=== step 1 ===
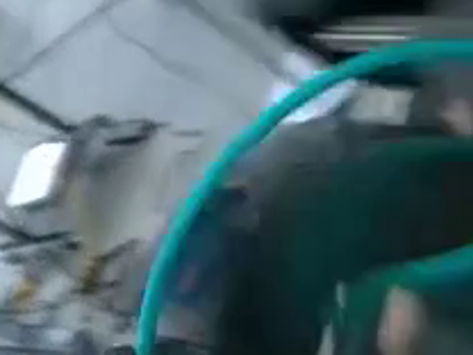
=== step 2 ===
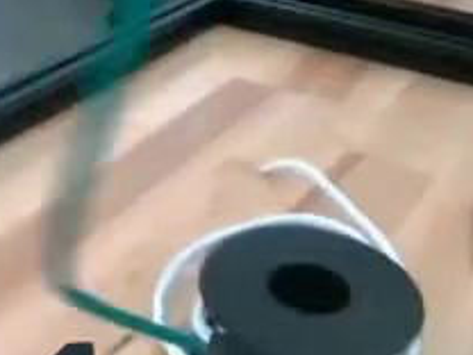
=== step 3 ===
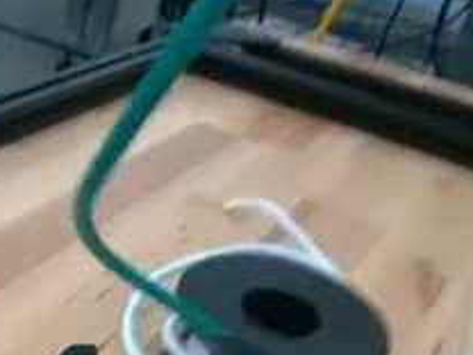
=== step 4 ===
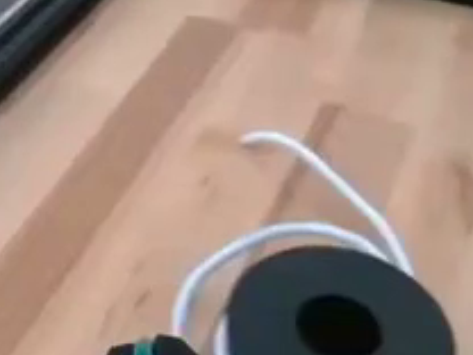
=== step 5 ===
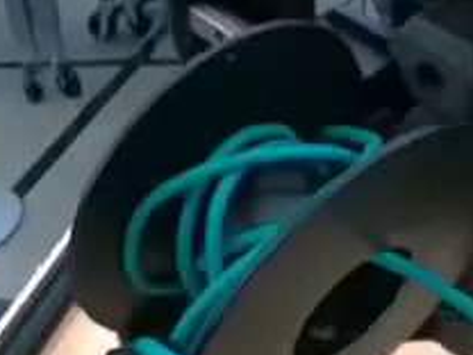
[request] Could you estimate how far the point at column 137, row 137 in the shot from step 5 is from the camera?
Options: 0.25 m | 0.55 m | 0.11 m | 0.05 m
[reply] 0.11 m
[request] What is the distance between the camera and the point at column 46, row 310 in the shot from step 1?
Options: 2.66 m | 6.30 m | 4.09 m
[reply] 2.66 m
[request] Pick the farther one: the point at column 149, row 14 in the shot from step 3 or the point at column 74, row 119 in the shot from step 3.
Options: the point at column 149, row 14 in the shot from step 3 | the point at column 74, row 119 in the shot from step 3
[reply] the point at column 149, row 14 in the shot from step 3
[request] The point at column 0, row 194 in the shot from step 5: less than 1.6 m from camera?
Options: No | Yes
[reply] No
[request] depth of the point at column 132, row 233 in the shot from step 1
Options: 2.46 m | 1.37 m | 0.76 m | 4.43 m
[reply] 2.46 m
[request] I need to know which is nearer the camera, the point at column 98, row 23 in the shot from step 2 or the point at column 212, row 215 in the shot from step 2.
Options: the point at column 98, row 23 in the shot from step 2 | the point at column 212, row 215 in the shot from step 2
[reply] the point at column 212, row 215 in the shot from step 2
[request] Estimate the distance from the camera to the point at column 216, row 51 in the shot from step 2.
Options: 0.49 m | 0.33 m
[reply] 0.49 m
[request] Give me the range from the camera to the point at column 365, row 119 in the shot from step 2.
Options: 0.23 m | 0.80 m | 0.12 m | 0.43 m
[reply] 0.43 m
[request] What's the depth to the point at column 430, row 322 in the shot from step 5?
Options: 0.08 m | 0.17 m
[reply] 0.17 m
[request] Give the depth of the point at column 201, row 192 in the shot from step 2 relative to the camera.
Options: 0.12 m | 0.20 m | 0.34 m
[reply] 0.34 m
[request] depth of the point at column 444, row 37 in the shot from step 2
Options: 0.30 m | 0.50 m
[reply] 0.50 m
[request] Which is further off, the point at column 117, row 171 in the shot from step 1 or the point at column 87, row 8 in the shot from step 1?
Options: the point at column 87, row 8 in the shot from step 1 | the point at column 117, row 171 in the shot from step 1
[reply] the point at column 87, row 8 in the shot from step 1
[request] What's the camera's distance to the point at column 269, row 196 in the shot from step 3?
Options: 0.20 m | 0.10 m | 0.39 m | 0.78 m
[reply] 0.39 m
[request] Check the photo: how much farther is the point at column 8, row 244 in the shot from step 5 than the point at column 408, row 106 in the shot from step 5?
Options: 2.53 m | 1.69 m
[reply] 1.69 m
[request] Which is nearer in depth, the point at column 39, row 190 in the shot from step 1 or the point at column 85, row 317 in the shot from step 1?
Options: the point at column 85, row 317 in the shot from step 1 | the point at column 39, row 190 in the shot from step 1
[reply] the point at column 85, row 317 in the shot from step 1
